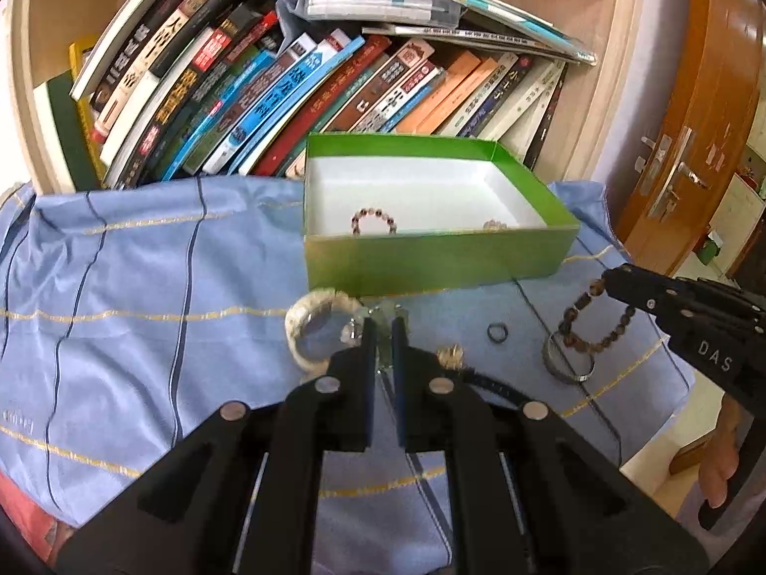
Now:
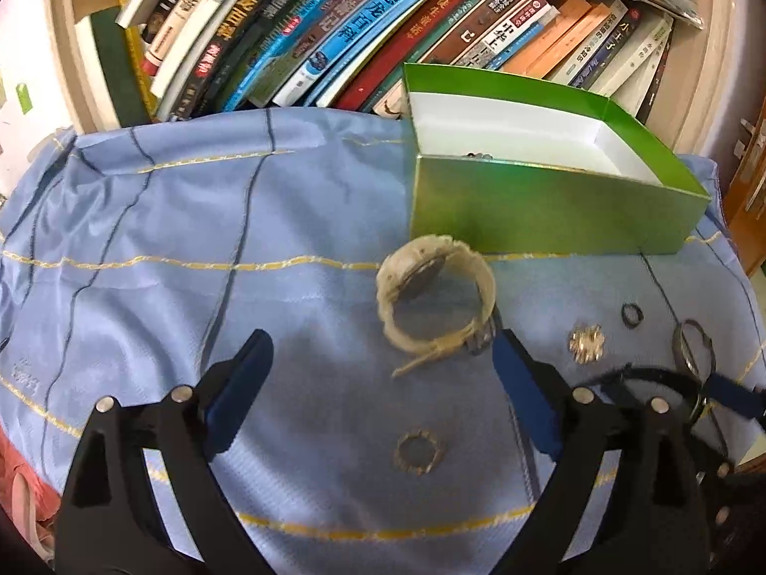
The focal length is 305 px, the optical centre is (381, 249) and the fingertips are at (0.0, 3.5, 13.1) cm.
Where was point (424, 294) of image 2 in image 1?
[323, 328]
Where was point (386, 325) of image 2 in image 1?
[294, 354]
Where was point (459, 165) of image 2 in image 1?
[339, 242]
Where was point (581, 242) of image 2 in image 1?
[456, 279]
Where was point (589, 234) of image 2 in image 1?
[463, 271]
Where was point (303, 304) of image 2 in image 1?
[237, 342]
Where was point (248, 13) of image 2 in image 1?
[180, 100]
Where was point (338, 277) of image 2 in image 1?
[259, 321]
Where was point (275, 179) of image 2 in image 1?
[207, 241]
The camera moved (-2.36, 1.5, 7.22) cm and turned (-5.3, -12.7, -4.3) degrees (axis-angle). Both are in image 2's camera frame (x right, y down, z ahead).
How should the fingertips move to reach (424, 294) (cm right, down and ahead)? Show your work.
In image 1: (323, 328)
Lens distortion: too large to triangulate
Depth by eye ≈ 17.6 cm
Right of the camera = (x - centre x) * depth / focal length = (424 - 381) * 17.6 / 305 = 2.5 cm
Down from the camera = (y - centre y) * depth / focal length = (294 - 249) * 17.6 / 305 = 2.6 cm
From the fingertips = (right, down, depth) - fingertips = (2.5, 2.6, 17.6) - (0.0, 3.5, 13.1) = (2.5, -0.9, 4.5) cm
Between the fingers? no
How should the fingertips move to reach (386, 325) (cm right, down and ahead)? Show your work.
In image 1: (294, 354)
Lens distortion: too large to triangulate
Depth by eye ≈ 14.3 cm
Right of the camera = (x - centre x) * depth / focal length = (386 - 381) * 14.3 / 305 = 0.2 cm
Down from the camera = (y - centre y) * depth / focal length = (325 - 249) * 14.3 / 305 = 3.6 cm
From the fingertips = (right, down, depth) - fingertips = (0.2, 3.6, 14.3) - (0.0, 3.5, 13.1) = (0.2, 0.1, 1.2) cm
Between the fingers? maybe
